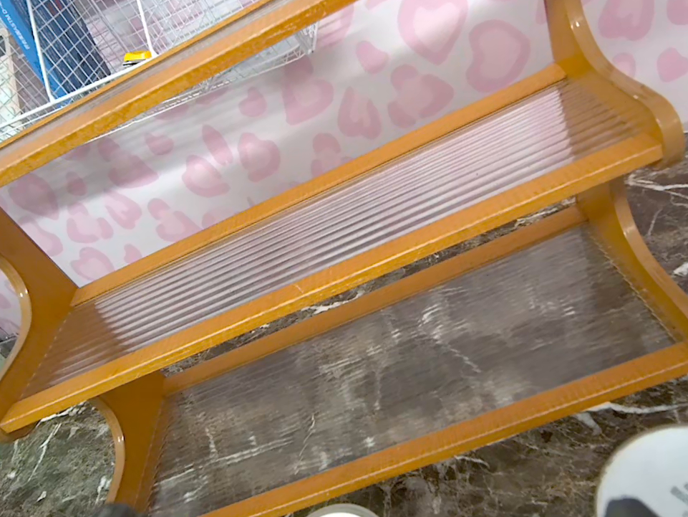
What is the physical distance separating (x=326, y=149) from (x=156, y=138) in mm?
223

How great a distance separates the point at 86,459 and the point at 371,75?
519 millimetres

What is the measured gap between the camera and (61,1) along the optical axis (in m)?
0.464

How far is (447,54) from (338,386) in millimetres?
358

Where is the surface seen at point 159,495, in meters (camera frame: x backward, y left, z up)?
(-0.457, 0.171, -0.205)

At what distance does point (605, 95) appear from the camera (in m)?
0.316

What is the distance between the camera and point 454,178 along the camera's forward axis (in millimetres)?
340

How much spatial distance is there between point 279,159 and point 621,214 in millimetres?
412

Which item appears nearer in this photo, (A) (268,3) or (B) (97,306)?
(A) (268,3)

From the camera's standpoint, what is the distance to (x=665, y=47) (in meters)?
0.497

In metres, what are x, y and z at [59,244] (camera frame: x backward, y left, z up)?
(-0.762, 0.437, 0.020)

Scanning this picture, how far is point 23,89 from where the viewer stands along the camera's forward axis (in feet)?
1.712

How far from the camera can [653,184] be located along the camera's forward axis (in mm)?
470

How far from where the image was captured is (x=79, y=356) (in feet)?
1.266

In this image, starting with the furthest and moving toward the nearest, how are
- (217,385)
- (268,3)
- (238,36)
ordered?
(217,385) > (268,3) > (238,36)

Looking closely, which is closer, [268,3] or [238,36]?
[238,36]

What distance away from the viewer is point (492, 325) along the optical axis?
1.406 ft

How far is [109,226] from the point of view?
0.731 meters

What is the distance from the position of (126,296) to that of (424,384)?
0.269 m

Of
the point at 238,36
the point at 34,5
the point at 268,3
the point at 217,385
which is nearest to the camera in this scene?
the point at 238,36

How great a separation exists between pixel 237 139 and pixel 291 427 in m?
0.349

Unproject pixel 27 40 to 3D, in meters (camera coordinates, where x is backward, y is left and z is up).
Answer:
(-0.421, 0.269, 0.173)

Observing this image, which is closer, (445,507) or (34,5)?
(445,507)
